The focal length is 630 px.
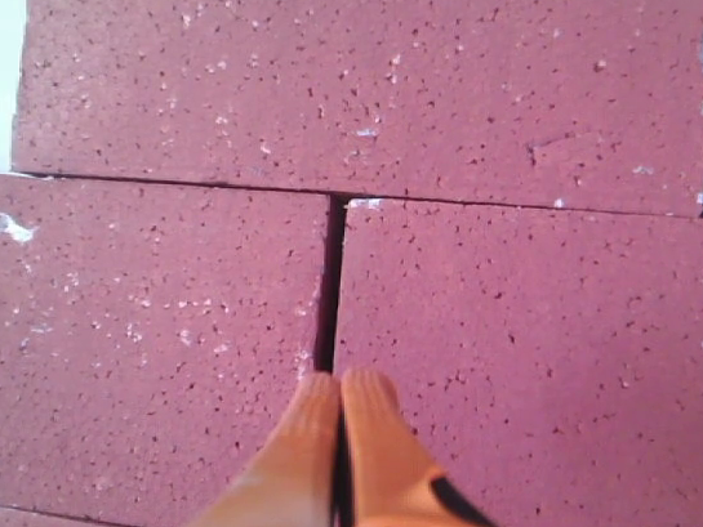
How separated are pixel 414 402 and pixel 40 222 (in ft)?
0.49

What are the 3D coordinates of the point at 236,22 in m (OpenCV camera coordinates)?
(-0.041, -0.086, 0.224)

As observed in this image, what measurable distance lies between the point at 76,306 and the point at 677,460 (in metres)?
0.20

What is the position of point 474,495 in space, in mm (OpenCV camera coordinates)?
(39, 73, 204)

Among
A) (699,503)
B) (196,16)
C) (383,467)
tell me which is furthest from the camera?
(196,16)

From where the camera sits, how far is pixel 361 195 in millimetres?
215

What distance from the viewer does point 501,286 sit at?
0.20 meters

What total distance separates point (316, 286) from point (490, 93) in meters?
0.09

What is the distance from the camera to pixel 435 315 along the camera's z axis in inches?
8.17

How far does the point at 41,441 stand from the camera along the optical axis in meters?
0.23

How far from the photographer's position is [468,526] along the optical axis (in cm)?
7.1

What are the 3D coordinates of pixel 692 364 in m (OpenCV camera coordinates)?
(0.102, 0.030, 0.194)

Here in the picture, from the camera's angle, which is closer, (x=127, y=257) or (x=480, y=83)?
(x=480, y=83)

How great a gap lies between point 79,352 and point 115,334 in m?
0.01

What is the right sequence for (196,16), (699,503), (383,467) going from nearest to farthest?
(383,467) < (699,503) < (196,16)

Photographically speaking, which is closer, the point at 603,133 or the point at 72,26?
the point at 603,133

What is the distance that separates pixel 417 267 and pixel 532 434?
0.06 metres

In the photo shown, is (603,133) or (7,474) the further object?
(7,474)

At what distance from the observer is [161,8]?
0.752 feet

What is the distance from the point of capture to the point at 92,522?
8.91 inches

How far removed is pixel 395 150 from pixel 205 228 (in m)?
0.07

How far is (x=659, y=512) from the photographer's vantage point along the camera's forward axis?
19.4cm

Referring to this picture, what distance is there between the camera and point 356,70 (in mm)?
215
